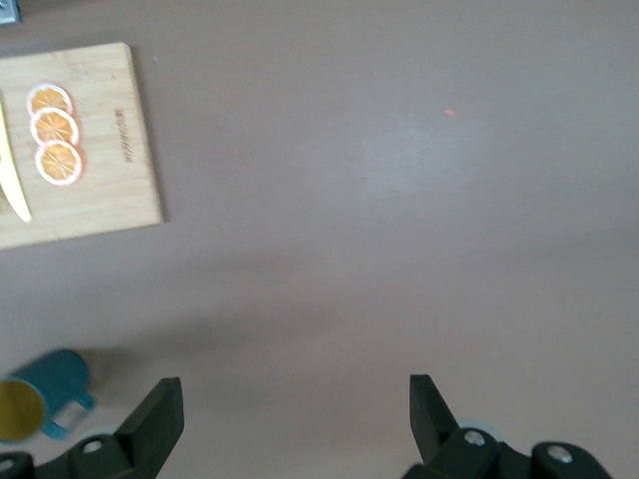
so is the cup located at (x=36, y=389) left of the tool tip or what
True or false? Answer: true
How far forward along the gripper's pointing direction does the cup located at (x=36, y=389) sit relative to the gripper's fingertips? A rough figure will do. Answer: 27 centimetres
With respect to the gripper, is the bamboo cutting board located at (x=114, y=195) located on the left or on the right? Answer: left
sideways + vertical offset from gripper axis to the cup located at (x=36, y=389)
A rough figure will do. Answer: left: 32 centimetres and down: 14 centimetres
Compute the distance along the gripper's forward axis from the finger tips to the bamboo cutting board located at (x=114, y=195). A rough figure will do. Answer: 36 centimetres
